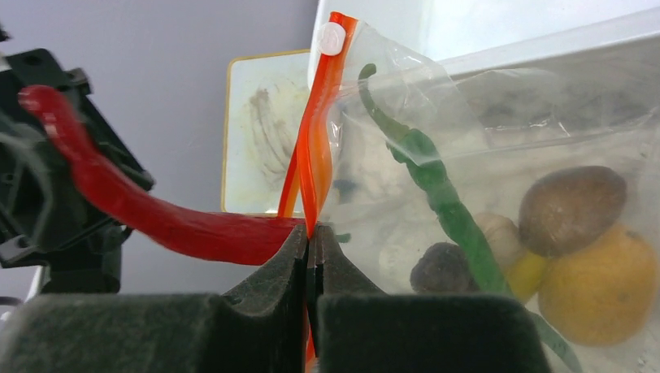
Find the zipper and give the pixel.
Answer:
[314,145]

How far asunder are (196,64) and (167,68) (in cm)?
5.4

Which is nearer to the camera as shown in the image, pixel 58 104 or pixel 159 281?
pixel 58 104

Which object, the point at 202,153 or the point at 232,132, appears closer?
the point at 232,132

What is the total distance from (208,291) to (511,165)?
2.237ft

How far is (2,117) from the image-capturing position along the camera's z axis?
15.7cm

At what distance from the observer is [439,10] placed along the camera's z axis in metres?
0.467

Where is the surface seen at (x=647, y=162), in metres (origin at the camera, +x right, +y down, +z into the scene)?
(0.256, -0.019, 0.281)

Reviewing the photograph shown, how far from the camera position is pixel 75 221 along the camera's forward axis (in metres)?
0.167

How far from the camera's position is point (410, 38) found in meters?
0.495

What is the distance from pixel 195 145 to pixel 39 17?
31.2cm

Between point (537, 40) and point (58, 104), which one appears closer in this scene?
point (58, 104)

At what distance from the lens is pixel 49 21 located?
0.567 meters

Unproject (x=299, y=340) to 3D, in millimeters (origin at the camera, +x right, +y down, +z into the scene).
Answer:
(-8, 39, 89)

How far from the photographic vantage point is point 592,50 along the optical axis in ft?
0.620

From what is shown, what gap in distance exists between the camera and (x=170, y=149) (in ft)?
2.275

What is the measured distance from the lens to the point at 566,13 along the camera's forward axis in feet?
1.096

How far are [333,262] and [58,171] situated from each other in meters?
0.105
